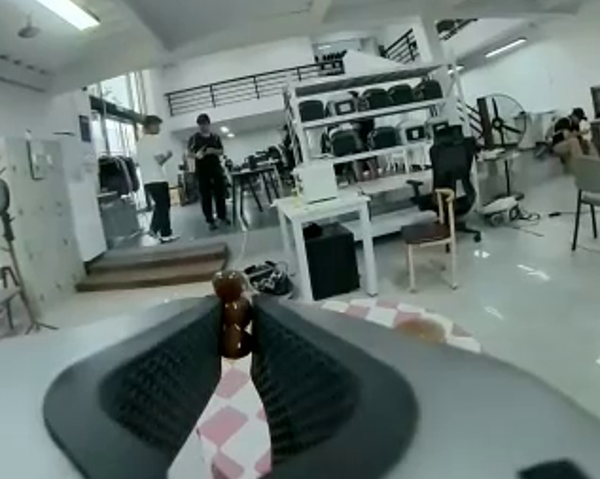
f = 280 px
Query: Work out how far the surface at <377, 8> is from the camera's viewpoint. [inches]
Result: 114.0 in
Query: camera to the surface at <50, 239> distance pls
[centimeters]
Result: 239.5 cm
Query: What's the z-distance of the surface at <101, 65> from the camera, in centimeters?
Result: 251.9 cm
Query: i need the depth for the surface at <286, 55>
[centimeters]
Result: 437.6 cm
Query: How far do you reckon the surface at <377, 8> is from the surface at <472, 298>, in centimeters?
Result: 341.8 cm
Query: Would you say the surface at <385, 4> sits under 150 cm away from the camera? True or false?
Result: False
